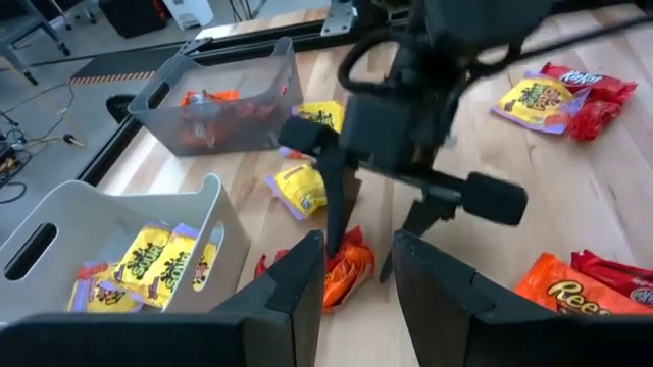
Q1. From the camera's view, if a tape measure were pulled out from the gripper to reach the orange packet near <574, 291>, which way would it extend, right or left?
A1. right

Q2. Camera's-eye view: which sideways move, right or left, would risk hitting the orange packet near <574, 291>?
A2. right

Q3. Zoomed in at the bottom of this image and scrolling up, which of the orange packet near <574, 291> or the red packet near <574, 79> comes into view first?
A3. the orange packet

